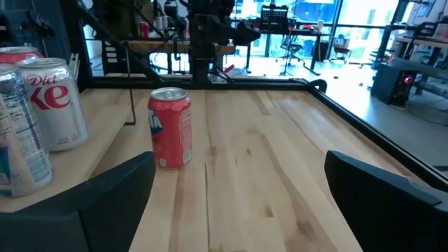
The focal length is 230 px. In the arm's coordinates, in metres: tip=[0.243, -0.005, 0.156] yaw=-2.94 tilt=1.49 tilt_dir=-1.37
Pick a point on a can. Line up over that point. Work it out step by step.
Can: pixel (170, 127)
Where the gripper would land: below the picture
Offset right in the picture: about -0.082 m
Offset up in the picture: about 0.211 m
Picture right, in the arm's axes = (cos(yaw), sin(yaw)) = (cos(-2.94), sin(-2.94)) = (-0.980, -0.200)
Picture up, in the arm's axes = (-sin(yaw), cos(yaw)) = (0.200, -0.980)
Move = offset right * picture right + offset up * picture up = -0.082 * (-0.980, -0.200) + 0.211 * (0.200, -0.980) = (0.123, -0.190) m
Target = tip + move = (0.243, -0.005) + (0.123, -0.190) = (0.366, -0.195) m
Length of the move = sqrt(0.123^2 + (-0.190)^2) = 0.226 m
Lined up to begin with (within 0.02 m)? 0.226 >= 0.02, so no
